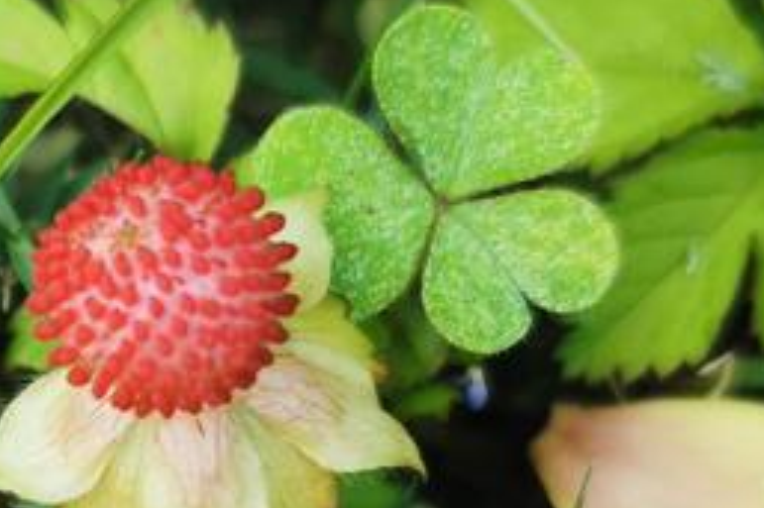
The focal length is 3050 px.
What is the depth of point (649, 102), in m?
0.147
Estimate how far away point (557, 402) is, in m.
0.152
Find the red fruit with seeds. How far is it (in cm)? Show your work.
Location: (164, 286)
Edges: (37, 334), (289, 245)
Span in pixels = √((289 - 37)² + (334 - 245)²) = 267 px
True span ≈ 1.1 cm
Depth = focal length · true span / span in pixels = 3050 · 1.1 / 267 = 12.6 cm
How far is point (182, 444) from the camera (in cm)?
12.9
